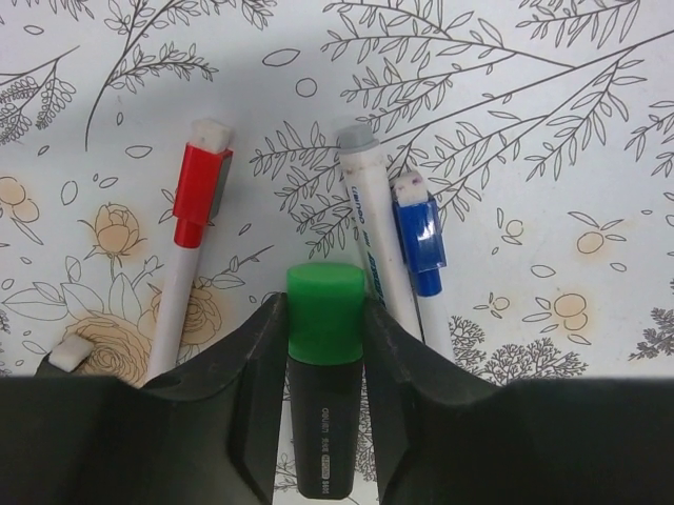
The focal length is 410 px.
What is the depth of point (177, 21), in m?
0.121
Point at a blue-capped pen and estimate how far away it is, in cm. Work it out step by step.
Location: (415, 207)
Edge pixels: (410, 270), (446, 262)
Size in pixels = sqrt((446 - 410)^2 + (270 - 262)^2) = 37 px
True size: about 1.2 cm
Distance = focal length * true size / size in pixels = 410 * 1.2 / 37 = 13.3 cm
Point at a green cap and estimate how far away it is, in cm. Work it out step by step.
Location: (326, 291)
Edge pixels: (325, 263), (325, 364)
Size in pixels = 364 - 263 = 101 px
True size: about 3.4 cm
Distance = focal length * true size / size in pixels = 410 * 3.4 / 101 = 13.8 cm
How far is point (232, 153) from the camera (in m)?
0.133
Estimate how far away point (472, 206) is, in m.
0.136
